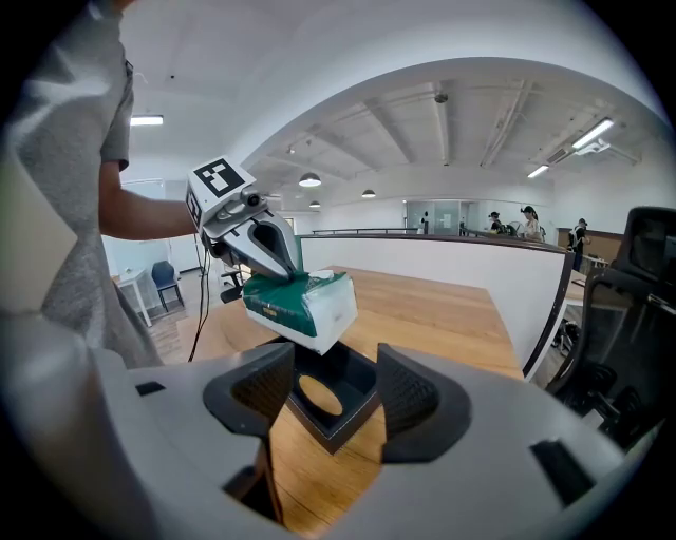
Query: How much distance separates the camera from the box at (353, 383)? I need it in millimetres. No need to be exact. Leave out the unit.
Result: 273
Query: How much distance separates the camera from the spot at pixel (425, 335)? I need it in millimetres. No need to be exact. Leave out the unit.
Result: 407
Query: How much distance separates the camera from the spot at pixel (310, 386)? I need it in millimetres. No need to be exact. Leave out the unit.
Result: 282
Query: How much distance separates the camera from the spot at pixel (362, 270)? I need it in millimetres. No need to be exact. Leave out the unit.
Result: 1072
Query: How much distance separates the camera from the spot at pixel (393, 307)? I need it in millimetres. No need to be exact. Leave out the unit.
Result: 581
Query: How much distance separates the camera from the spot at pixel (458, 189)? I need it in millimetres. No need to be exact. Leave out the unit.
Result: 4380
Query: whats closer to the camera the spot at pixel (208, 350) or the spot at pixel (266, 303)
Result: spot at pixel (266, 303)
